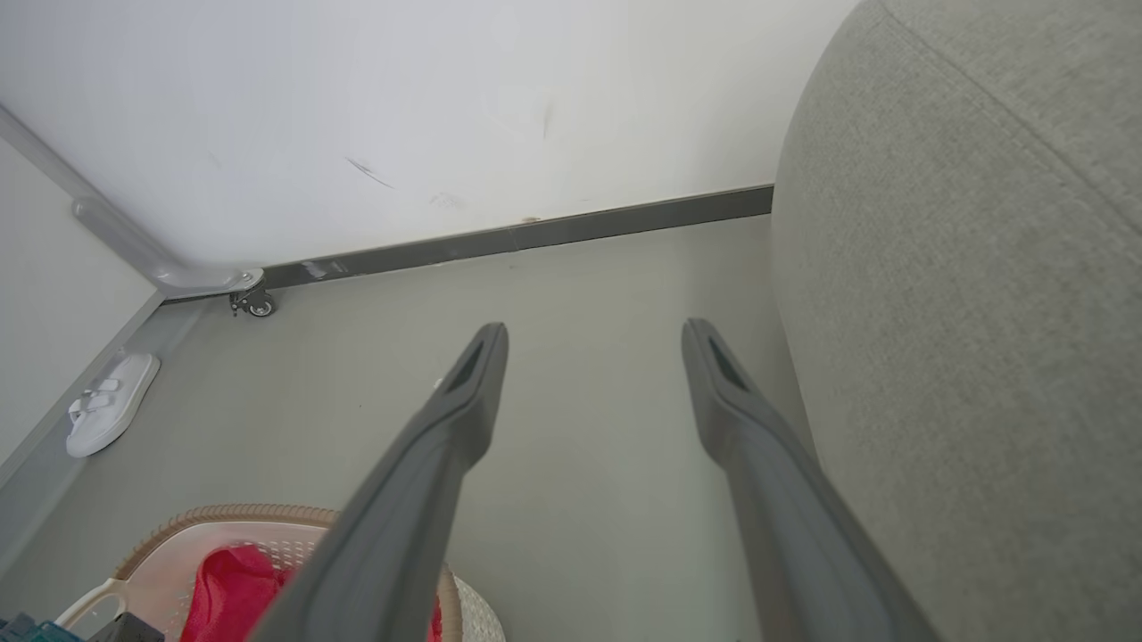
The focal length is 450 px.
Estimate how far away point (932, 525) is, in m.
0.14
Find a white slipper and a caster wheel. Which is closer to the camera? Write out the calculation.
White slipper: at (111, 402), depth ~ 63.1 cm
Caster wheel: at (255, 302), depth ~ 71.0 cm
Compare the depths: 63.1 < 71.0
Closer to the camera: white slipper
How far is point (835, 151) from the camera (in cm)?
22.0
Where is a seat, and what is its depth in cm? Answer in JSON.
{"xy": [963, 312], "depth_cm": 13.4}
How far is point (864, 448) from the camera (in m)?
0.19
